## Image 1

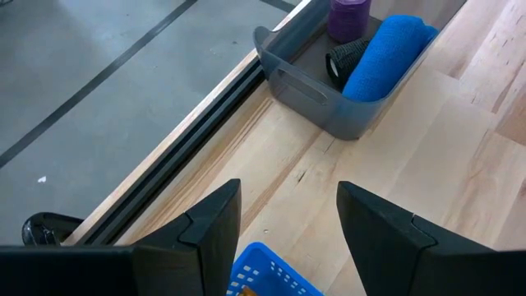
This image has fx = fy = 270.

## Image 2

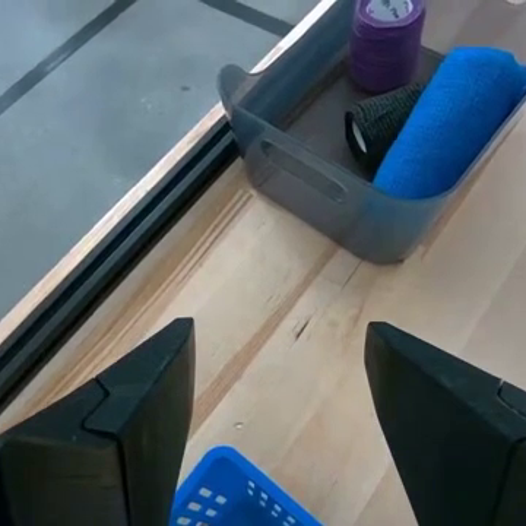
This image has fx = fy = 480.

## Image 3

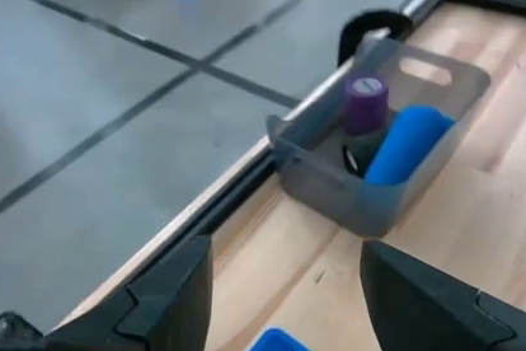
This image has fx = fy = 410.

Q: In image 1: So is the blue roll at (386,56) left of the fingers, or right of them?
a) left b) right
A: b
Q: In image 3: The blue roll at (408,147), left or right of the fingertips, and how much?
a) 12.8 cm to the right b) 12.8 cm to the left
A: a
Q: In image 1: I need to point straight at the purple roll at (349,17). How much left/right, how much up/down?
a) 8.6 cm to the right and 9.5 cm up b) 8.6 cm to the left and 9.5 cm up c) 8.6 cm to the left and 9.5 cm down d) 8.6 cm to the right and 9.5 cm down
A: a
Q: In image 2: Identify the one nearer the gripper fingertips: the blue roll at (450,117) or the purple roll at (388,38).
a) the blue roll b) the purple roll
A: a
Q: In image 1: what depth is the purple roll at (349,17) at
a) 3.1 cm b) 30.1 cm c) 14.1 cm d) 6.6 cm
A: b
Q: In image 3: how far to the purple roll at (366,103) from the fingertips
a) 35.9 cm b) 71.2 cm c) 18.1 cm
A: a
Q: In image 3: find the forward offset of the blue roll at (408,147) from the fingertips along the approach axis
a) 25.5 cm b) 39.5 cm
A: a
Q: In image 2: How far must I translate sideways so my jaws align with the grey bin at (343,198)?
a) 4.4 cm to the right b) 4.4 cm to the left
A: a
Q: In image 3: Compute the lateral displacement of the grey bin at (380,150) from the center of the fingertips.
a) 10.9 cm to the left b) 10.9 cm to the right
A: b
